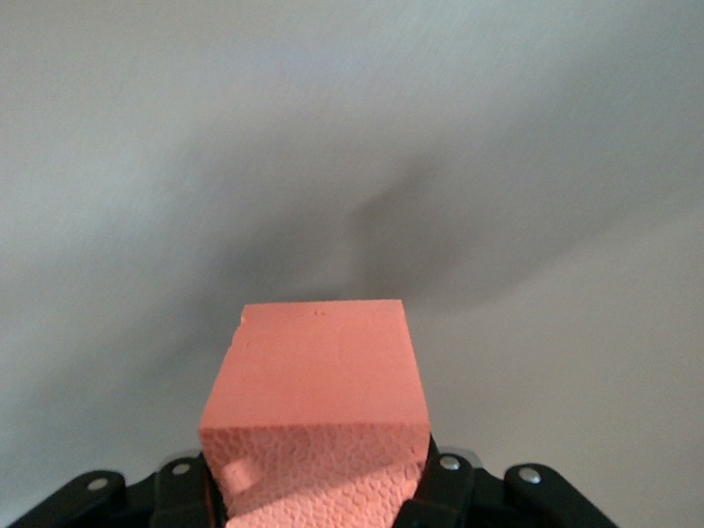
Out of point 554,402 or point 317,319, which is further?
point 554,402

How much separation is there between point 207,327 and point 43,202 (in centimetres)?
10.7

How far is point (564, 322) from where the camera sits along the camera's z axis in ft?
0.785

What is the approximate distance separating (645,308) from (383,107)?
0.181 m

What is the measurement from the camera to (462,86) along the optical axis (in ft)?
0.634

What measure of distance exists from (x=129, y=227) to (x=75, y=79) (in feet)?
0.240

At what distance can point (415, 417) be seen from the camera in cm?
10.9

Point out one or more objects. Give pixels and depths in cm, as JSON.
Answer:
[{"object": "orange block", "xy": [320, 380], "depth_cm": 12.3}]

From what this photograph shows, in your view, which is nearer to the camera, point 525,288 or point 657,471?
point 525,288

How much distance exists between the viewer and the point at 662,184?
0.208 m

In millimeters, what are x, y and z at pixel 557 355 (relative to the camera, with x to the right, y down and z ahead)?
(119, 53, 248)

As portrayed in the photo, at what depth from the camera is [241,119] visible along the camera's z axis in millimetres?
202

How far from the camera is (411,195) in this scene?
8.41 inches

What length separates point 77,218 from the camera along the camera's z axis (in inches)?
8.83

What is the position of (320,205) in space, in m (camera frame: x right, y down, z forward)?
(-0.017, -0.031, 0.217)

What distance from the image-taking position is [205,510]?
0.293ft

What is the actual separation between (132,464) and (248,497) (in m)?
0.231

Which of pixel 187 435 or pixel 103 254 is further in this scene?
pixel 187 435
